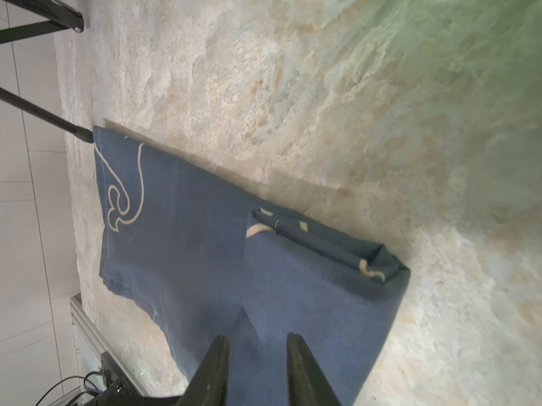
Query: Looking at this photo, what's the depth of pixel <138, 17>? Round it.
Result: About 10in.
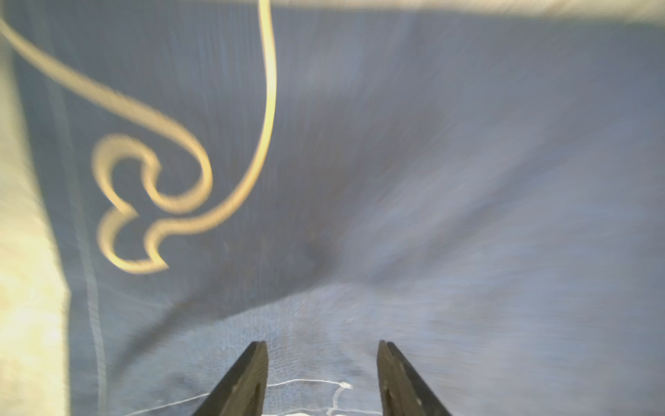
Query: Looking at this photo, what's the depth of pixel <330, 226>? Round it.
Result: About 5in.
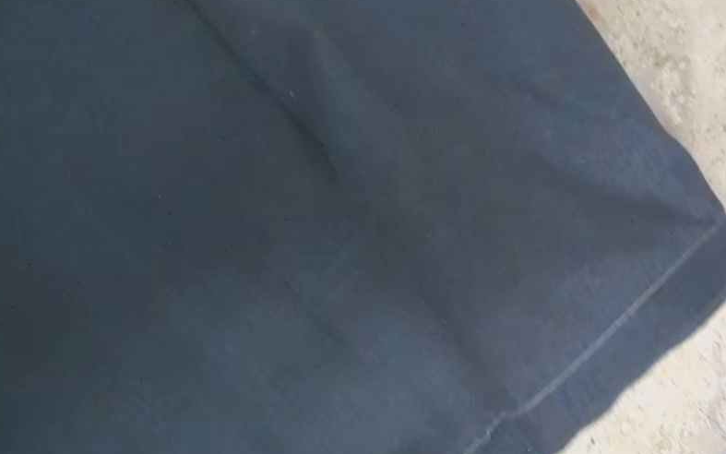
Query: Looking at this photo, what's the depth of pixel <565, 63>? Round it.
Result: About 7in.
